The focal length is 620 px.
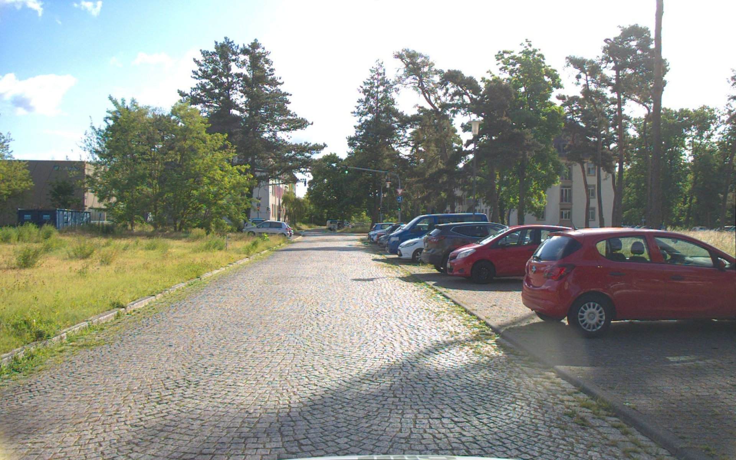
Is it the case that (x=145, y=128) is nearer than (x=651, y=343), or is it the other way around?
(x=651, y=343)

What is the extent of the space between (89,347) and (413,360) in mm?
4317

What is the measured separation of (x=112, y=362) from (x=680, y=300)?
7.52 metres

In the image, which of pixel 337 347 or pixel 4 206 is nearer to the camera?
pixel 337 347

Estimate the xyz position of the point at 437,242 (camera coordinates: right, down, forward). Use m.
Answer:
(1.94, 0.46, 18.99)

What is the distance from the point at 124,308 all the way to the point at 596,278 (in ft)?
25.2

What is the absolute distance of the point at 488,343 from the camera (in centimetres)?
820

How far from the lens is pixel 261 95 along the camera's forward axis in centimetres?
6620

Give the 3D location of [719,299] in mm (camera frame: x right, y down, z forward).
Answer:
(4910, 998, 8795)

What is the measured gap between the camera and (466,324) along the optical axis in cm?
983

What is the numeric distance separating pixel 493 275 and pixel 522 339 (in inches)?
317

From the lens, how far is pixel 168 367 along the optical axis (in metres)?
6.59

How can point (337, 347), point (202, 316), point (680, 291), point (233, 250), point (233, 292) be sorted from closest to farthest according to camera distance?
point (337, 347) < point (680, 291) < point (202, 316) < point (233, 292) < point (233, 250)

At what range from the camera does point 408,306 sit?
11325mm

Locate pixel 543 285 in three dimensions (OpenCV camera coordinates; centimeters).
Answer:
(252, 83, 920)

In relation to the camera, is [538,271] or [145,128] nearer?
[538,271]

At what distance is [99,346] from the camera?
7931 millimetres

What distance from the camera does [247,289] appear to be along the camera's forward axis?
13951mm

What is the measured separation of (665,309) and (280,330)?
5.42 m

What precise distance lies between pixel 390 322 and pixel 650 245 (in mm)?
3920

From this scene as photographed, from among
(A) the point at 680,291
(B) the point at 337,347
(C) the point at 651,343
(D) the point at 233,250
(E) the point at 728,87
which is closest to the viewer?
(B) the point at 337,347

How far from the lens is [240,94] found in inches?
2714

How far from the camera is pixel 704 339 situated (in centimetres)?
828
